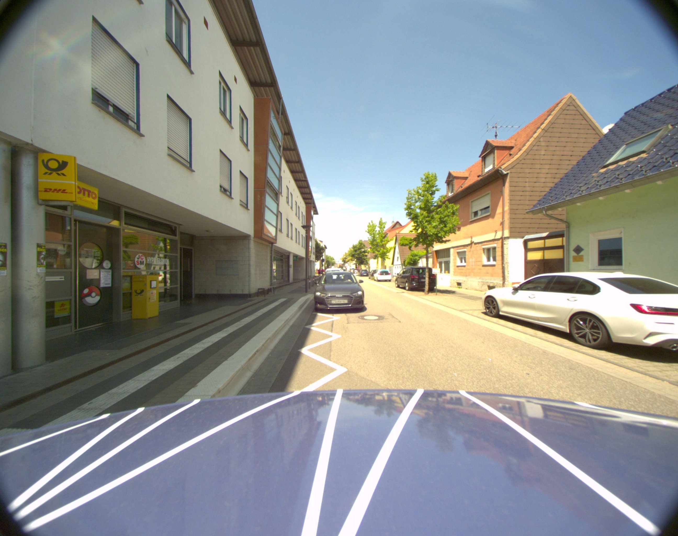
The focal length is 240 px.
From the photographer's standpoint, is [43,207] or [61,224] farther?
[61,224]

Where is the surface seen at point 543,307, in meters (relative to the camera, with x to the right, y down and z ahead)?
(4.70, 0.84, 5.52)

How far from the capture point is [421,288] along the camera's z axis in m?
15.6

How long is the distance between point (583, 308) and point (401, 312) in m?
5.28

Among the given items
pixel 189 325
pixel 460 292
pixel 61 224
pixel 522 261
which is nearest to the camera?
pixel 61 224

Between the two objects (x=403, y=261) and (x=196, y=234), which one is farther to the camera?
(x=403, y=261)

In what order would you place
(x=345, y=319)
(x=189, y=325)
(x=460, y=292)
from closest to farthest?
(x=189, y=325) < (x=345, y=319) < (x=460, y=292)

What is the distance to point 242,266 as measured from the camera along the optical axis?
11.4m

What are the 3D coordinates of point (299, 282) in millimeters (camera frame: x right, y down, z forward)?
(-4389, 1313, 25840)

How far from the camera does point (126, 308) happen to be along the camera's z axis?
21.1 ft

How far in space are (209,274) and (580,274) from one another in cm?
1571

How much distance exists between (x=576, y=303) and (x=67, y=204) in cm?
902

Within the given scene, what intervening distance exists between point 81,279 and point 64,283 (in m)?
0.48

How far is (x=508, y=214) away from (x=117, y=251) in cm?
1664

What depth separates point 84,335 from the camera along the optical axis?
543 cm

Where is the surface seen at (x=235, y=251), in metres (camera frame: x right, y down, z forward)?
(-5.04, -0.91, 11.40)

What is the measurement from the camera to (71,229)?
5.03 meters

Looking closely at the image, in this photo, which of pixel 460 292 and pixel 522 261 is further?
pixel 460 292

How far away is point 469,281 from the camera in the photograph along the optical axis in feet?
54.9

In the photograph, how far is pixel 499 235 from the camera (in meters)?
13.7

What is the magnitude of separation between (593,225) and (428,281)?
7.26 m

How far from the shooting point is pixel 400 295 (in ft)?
51.9

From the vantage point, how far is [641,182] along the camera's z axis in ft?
22.2
